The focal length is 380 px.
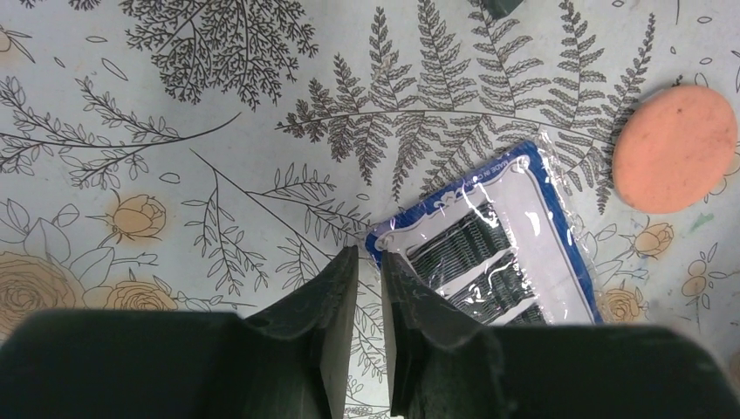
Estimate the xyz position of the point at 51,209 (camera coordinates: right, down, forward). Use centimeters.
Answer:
(-11.6, -0.1, 13.4)

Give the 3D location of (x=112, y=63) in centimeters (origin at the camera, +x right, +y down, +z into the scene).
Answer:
(-8.6, -5.0, 12.2)

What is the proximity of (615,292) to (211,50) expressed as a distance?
0.660 feet

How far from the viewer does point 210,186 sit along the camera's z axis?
0.139 m

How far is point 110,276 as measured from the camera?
14.5 centimetres

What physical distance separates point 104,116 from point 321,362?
119 millimetres

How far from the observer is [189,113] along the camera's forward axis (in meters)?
0.130

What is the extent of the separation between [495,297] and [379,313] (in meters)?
0.053

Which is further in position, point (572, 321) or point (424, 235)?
point (572, 321)

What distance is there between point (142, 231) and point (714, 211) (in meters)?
0.246

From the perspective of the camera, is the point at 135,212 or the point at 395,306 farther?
the point at 135,212

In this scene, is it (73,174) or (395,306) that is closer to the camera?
(395,306)

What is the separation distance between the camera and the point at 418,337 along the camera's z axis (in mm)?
66

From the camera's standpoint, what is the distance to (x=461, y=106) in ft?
0.463

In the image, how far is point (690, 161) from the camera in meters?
0.153

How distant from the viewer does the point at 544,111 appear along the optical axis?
0.146 m

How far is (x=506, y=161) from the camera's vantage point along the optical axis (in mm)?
149
